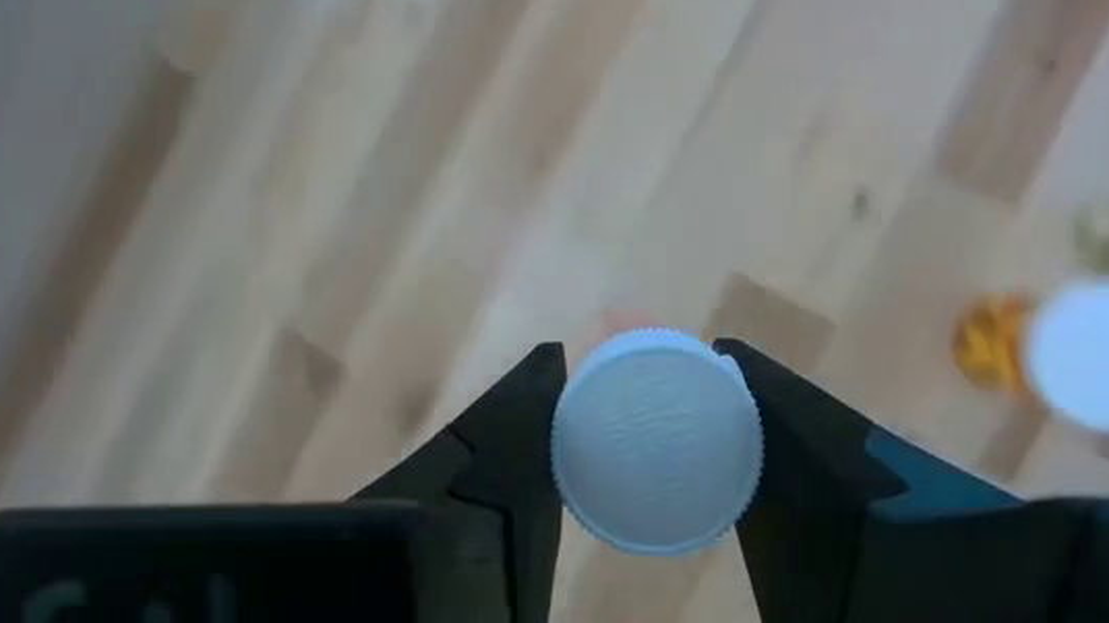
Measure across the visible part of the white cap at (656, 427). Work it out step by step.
Physical size ≈ 2.7 cm
Opposite edges: (656, 330), (656, 555)
Size in pixels = 555 - 330 = 225 px
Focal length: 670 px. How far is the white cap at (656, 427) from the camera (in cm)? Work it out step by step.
Distance = focal length · physical size / size in pixels = 670 · 2.7 / 225 = 8.0 cm
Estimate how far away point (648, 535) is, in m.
0.08
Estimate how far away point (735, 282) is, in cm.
28.4
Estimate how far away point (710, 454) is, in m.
0.08
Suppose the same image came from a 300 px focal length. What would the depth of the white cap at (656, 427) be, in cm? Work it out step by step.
Distance = focal length · physical size / size in pixels = 300 · 2.7 / 225 = 3.6 cm
